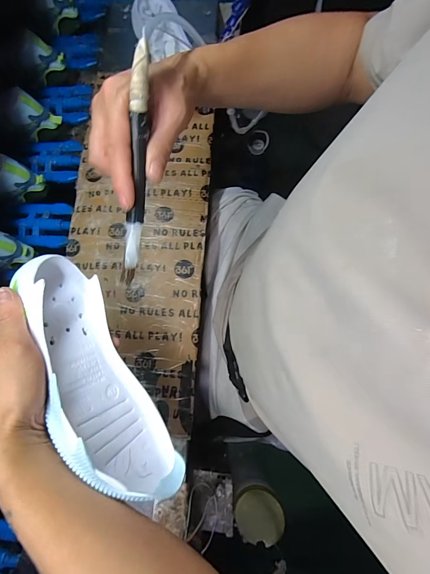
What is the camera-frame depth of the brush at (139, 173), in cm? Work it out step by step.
Edges: (142, 34), (133, 279)
Real size parallel to the image plane ≈ 19.2 cm
Size in the image = √((142 − 133)² + (279 − 34)²) = 245 px
Focal length ≈ 320 px
Distance = focal length × real size ÷ size in the image = 320 × 19.2 ÷ 245 = 25.1 cm
